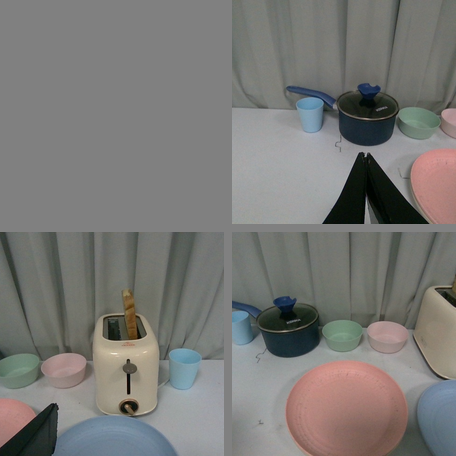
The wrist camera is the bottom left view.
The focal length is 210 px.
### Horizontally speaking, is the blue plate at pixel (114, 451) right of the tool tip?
no

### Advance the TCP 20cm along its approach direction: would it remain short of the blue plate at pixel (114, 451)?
no

